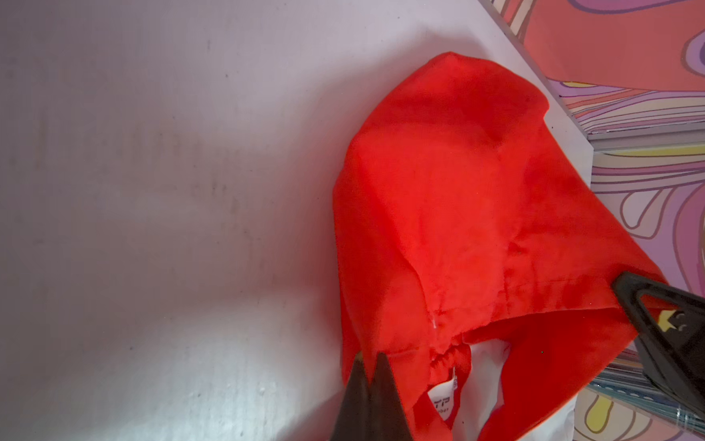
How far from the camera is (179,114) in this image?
0.290ft

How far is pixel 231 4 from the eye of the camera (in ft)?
0.310

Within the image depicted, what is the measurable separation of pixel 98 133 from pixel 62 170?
0.48 inches

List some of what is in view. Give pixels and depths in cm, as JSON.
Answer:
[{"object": "hood", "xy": [458, 208], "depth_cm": 16.1}]

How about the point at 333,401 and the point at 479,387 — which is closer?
the point at 333,401

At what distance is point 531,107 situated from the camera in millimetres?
172

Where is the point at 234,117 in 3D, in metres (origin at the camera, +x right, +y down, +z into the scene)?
(-0.042, -0.035, 0.098)

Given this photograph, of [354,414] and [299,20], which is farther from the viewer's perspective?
[299,20]

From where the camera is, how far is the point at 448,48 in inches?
6.97

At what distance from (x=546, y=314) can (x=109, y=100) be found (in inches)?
10.92

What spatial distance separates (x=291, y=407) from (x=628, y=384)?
53.2cm

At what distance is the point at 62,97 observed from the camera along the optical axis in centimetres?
7.3

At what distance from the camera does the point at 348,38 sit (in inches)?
4.96

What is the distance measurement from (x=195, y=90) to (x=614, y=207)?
2.421 ft

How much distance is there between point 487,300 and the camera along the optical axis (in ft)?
0.609

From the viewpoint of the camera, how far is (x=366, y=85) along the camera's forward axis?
13.5cm

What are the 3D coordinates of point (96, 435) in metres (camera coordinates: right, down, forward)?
(-0.074, 0.059, 0.083)

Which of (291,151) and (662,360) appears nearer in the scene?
(291,151)
